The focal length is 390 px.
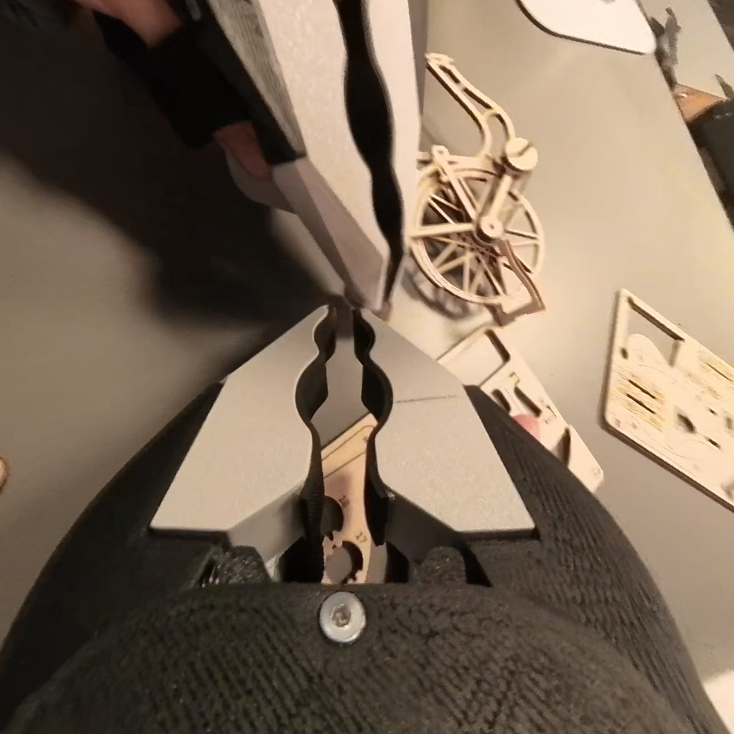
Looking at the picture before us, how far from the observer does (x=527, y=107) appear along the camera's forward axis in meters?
0.253

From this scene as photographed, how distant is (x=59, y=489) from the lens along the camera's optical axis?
0.111m

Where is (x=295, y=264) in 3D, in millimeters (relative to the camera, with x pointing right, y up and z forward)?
(-30, 43, 159)

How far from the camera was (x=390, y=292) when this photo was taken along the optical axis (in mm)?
148

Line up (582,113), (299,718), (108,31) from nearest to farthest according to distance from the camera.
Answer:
1. (299,718)
2. (108,31)
3. (582,113)

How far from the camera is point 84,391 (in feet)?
0.389

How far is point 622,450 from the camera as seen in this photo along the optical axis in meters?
0.211

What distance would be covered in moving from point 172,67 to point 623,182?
29.7 cm

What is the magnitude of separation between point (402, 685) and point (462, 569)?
18 mm

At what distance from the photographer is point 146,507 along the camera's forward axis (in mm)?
67

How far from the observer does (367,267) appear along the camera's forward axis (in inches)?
5.15

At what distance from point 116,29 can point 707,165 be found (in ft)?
1.759

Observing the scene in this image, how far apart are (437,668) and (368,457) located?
36mm

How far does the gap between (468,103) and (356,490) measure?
0.191 metres

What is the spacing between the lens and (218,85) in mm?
95

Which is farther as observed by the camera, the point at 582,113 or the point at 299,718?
the point at 582,113

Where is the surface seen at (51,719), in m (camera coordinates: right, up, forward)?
(-0.034, -0.038, 0.042)

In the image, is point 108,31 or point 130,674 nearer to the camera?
point 130,674

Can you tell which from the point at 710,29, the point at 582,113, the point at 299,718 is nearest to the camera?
the point at 299,718

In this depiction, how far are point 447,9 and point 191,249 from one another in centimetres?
24.6

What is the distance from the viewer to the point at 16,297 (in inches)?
4.57

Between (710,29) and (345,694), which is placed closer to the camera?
(345,694)

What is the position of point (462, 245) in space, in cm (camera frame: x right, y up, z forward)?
(4.4, 5.7, 18.2)
